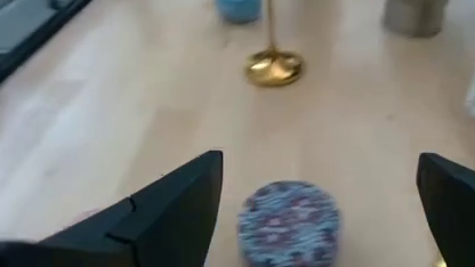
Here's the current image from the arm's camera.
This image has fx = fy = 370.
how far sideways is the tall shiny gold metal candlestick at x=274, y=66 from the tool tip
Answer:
Left 26 millimeters.
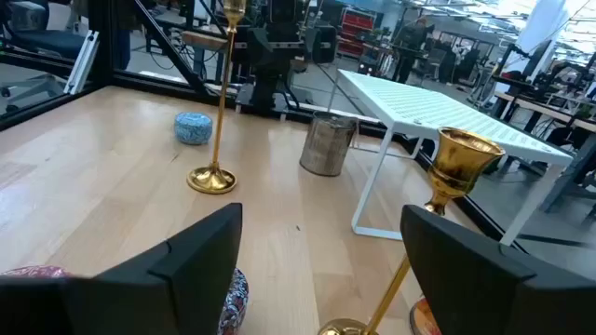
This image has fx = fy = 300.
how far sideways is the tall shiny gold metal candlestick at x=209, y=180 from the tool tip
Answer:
Left 126 millimeters.
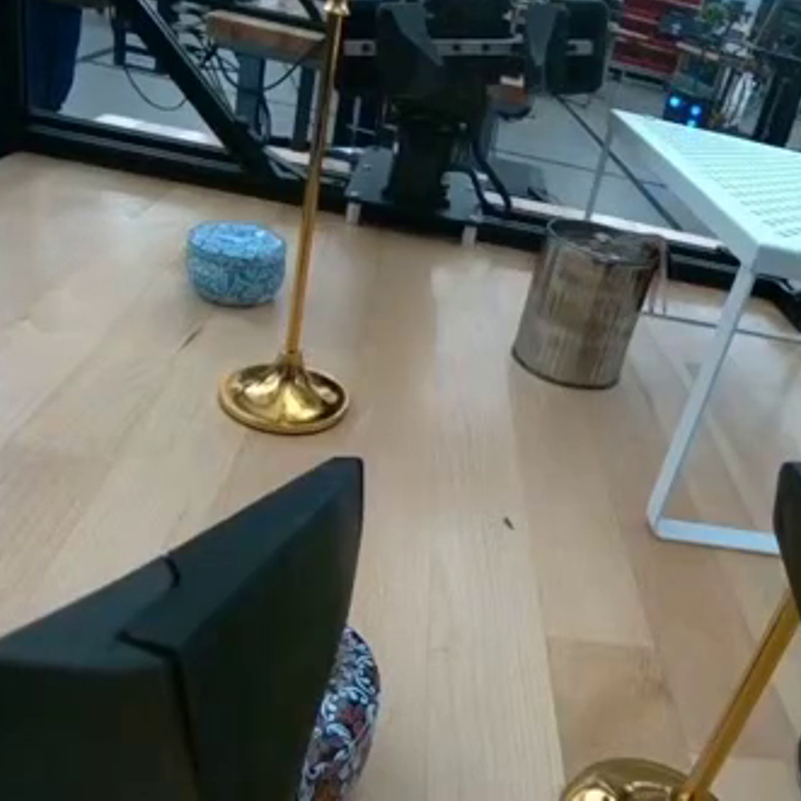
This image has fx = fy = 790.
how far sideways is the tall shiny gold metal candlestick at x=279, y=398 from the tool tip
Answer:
Left 126 millimeters.
